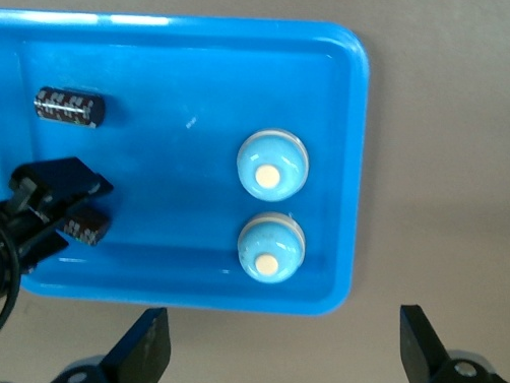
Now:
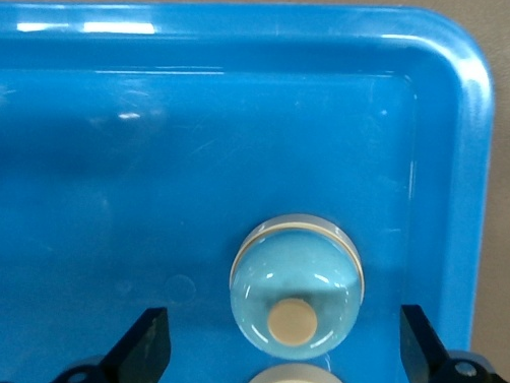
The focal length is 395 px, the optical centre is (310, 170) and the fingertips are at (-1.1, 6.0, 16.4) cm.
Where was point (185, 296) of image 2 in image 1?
[212, 171]
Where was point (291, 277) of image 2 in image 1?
[267, 156]
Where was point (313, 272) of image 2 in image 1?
[279, 155]
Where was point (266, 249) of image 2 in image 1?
[256, 144]
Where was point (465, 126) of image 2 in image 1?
[355, 82]
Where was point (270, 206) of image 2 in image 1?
[259, 123]
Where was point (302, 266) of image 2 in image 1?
[273, 151]
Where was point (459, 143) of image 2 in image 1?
[352, 91]
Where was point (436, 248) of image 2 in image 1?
[342, 146]
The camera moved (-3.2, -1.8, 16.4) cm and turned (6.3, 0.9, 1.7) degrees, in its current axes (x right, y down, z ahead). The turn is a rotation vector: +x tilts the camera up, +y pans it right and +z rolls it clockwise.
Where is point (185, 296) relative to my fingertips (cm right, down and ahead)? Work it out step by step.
Same point in image 1: (212, 171)
Lens distortion: small
With the camera's turn undone = (212, 171) rotated by (-6.3, -0.9, -1.7) degrees = (205, 218)
Disparity in y = 218 - 296 = -78 px
Pixels from centre = 218 - 170 = 48 px
Depth = (focal length * move down - pixels from centre * move ahead) / disparity = (395 * (-1.8) - 48 * 16.4) / (-78) = (-711 - 787.2) / (-78) = -1498.2 / (-78) = 19.2 cm
Right of the camera = (x - centre x) * depth / focal length = (185 - 310) * 19.2 / 395 = -6.1 cm
Down from the camera = (y - centre y) * depth / focal length = (296 - 170) * 19.2 / 395 = 6.1 cm
Offset = (right, down, depth) - fingertips = (-6.1, 6.1, 19.2) - (-1.1, 6.0, 16.4) = (-5.0, 0.1, 2.8) cm
Is that point where the fingertips would close? no
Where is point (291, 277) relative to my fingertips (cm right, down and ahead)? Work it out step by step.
Same point in image 1: (267, 156)
Lens distortion: small
With the camera's turn undone = (267, 156) rotated by (-6.3, -0.9, -1.7) degrees = (261, 201)
Disparity in y = 201 - 277 = -76 px
Pixels from centre = 201 - 170 = 31 px
Depth = (focal length * move down - pixels from centre * move ahead) / disparity = (395 * (-1.8) - 31 * 16.4) / (-76) = (-711 - 508.4) / (-76) = -1219.4 / (-76) = 16.0 cm
Right of the camera = (x - centre x) * depth / focal length = (291 - 310) * 16.0 / 395 = -0.8 cm
Down from the camera = (y - centre y) * depth / focal length = (277 - 170) * 16.0 / 395 = 4.3 cm
Offset = (right, down, depth) - fingertips = (-0.8, 4.3, 16.0) - (-1.1, 6.0, 16.4) = (0.3, -1.7, -0.4) cm
Is that point where the fingertips would close? maybe
